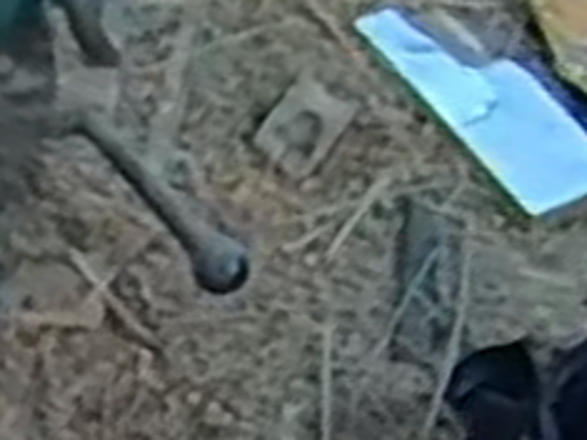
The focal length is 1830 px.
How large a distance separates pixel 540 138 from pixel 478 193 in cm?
6.1

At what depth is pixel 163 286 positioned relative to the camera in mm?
1167

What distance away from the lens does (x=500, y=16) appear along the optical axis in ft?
4.400

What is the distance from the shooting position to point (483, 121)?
125.7 centimetres

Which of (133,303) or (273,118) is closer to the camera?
(133,303)

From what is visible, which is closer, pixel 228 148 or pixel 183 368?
pixel 183 368

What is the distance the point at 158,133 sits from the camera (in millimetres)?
1245

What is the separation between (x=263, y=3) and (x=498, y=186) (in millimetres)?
235

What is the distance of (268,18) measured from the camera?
132.6 centimetres

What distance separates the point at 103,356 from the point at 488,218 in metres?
0.276

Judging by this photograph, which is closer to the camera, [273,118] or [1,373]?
[1,373]

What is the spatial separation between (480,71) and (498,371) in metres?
0.365

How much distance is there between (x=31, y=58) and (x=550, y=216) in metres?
0.384

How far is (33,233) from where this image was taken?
1.176m

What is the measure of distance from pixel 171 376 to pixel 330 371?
0.321 feet

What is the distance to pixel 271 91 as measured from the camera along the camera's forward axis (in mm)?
1273

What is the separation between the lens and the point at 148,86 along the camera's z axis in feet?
4.144

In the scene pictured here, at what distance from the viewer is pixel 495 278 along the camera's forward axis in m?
1.177

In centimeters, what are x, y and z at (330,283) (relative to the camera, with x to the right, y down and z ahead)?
(2.4, 4.1, 117.1)

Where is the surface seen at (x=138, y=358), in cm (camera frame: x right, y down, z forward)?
(-9.4, 8.4, 111.0)

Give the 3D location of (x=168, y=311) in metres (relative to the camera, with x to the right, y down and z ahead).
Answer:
(-0.079, 0.057, 1.148)
